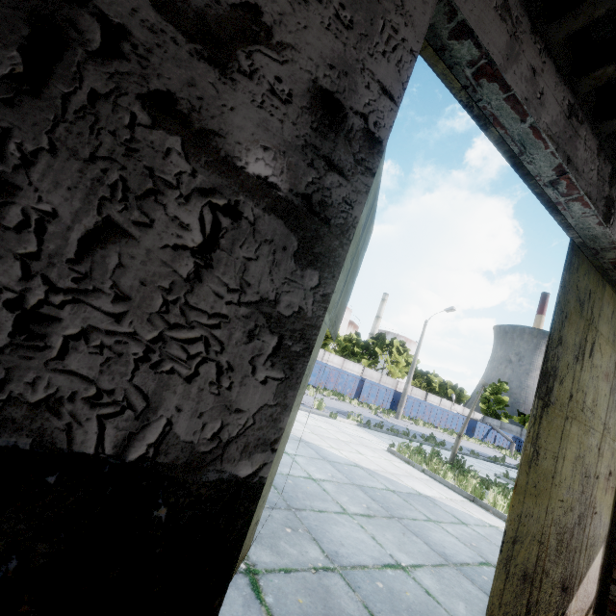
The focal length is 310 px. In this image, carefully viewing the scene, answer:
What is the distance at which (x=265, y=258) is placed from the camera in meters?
1.23

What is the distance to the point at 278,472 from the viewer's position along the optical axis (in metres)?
5.02

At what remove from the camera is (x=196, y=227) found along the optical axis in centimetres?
110

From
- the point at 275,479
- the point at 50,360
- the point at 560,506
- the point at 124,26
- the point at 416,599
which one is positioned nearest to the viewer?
the point at 50,360

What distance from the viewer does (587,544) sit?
3686mm

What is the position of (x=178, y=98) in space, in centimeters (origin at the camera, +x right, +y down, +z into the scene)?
(-44, -72, 106)

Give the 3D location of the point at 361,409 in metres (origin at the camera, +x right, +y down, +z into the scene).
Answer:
(3.93, 7.47, 22.66)

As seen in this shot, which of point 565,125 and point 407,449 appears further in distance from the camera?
point 407,449

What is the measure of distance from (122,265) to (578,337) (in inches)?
171

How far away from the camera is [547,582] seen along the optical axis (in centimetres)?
318

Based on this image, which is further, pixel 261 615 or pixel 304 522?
pixel 304 522

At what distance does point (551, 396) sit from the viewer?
311 cm

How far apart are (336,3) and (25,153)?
1388 millimetres

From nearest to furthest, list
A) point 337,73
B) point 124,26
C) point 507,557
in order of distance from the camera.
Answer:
point 124,26, point 337,73, point 507,557

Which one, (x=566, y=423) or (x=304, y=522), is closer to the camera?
(x=566, y=423)

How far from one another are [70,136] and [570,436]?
4.73 metres

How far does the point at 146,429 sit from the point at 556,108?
3442 millimetres

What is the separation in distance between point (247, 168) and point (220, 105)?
9.1 inches

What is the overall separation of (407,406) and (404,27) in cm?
3253

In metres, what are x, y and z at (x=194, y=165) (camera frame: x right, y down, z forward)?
(-0.40, -0.50, 1.09)

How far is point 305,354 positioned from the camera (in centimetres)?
133

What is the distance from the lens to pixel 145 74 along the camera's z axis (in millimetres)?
1005

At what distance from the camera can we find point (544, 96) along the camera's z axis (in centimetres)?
229
